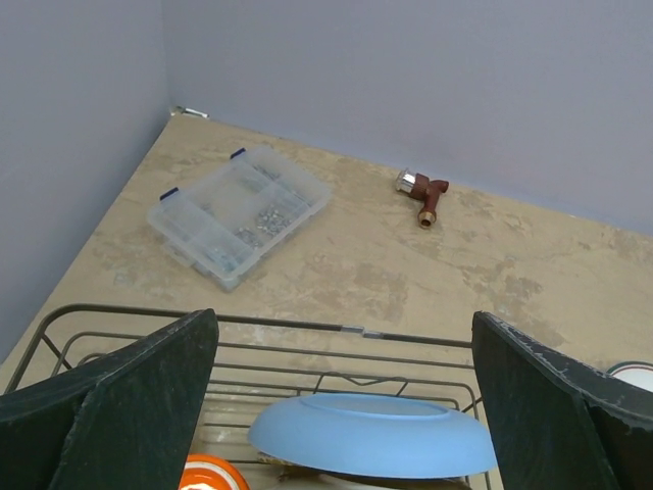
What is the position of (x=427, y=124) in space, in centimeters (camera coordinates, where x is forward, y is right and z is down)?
(68.0, 15.8, -19.0)

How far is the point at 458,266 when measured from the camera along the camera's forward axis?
0.621 metres

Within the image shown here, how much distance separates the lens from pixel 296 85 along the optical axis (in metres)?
0.673

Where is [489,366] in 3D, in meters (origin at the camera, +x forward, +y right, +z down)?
(0.121, 0.046, 0.035)

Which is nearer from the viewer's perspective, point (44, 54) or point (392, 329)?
point (44, 54)

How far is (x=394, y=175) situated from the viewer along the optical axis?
723mm

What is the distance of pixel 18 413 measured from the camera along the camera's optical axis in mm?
72

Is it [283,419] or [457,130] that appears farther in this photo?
[457,130]

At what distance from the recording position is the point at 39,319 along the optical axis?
477 mm

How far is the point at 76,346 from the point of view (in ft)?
1.530

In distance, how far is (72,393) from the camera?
83 millimetres

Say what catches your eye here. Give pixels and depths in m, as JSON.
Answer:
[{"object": "blue plate", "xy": [375, 436], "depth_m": 0.277}]

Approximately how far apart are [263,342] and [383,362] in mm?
139

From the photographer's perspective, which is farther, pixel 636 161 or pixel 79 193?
pixel 636 161

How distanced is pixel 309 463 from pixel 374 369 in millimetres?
240

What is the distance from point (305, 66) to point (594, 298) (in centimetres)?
55.3

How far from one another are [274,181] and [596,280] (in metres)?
0.513

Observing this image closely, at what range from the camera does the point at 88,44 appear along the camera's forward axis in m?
0.495
